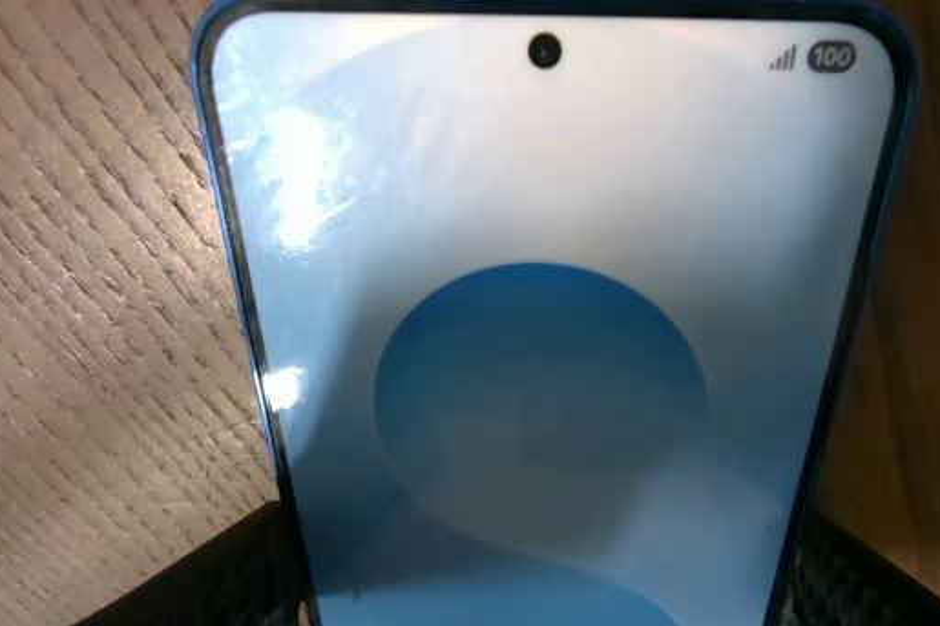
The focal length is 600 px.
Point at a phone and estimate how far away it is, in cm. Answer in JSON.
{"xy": [555, 190], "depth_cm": 6.6}
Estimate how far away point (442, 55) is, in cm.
6.1
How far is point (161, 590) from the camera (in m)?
0.06
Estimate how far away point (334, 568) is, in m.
0.09
